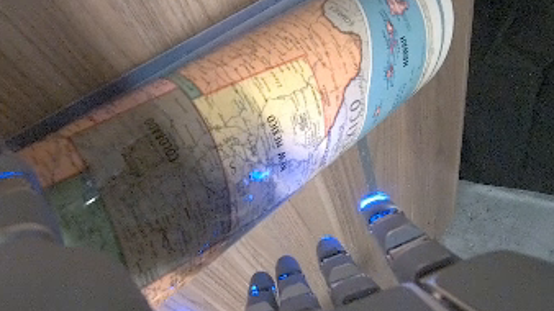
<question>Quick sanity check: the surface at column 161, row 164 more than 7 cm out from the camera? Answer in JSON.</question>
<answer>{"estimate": true}</answer>
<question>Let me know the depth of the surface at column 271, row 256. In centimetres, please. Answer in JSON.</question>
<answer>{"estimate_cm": 41.1}</answer>
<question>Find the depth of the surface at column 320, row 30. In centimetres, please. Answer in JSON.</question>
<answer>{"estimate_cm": 23.9}</answer>
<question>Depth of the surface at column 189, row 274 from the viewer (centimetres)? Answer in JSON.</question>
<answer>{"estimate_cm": 17.6}</answer>
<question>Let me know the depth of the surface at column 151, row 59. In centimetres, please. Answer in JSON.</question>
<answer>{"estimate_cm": 22.5}</answer>
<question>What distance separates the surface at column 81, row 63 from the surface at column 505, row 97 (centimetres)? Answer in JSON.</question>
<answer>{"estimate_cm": 79.8}</answer>
